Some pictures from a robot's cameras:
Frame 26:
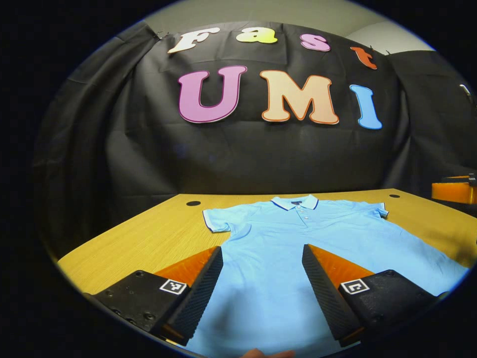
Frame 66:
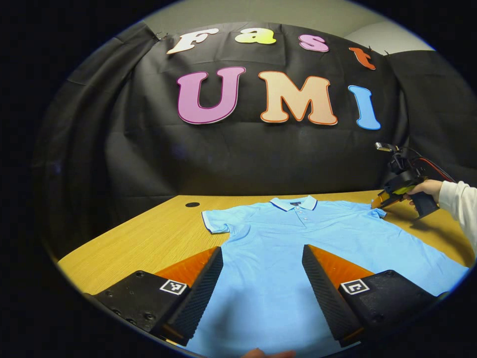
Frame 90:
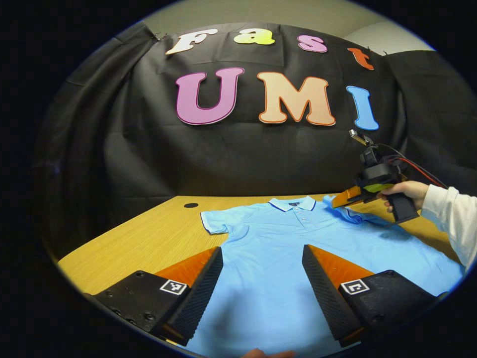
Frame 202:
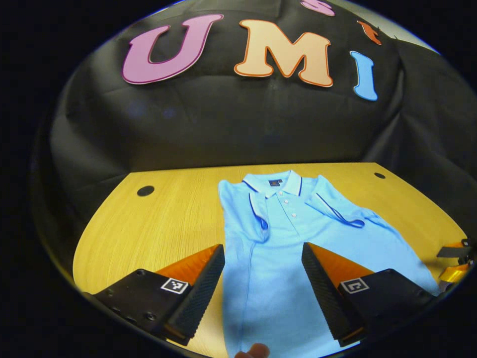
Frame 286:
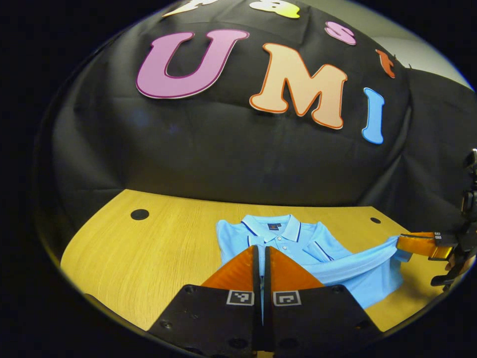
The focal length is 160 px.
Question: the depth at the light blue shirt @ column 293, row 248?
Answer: ~30.8 cm

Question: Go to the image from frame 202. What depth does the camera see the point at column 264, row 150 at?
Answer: ~50.0 cm

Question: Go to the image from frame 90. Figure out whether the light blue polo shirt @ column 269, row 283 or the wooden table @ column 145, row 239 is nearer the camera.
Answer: the light blue polo shirt

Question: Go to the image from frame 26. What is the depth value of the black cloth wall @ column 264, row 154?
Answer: ~60.4 cm

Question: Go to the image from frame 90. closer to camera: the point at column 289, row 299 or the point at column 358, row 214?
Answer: the point at column 289, row 299

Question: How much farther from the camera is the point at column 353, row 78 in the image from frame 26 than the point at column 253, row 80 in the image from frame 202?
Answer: 10.8 cm

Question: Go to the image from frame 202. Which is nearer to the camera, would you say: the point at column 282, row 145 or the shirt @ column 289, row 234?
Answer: the shirt @ column 289, row 234

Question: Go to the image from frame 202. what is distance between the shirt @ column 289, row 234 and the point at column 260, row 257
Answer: ~7.6 cm

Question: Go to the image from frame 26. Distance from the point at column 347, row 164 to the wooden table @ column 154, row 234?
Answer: ~73.6 cm

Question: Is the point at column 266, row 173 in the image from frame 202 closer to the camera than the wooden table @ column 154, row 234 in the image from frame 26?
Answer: no

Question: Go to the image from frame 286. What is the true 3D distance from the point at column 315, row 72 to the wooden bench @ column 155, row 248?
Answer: ~67.2 cm

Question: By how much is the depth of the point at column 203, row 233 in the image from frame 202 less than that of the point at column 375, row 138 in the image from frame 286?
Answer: 17.0 cm

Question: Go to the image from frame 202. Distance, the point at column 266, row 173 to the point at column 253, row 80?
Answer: ~32.4 cm

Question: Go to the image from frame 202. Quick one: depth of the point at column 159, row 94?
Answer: ~35.5 cm

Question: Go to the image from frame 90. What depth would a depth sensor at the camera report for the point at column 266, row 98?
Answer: ~56.5 cm

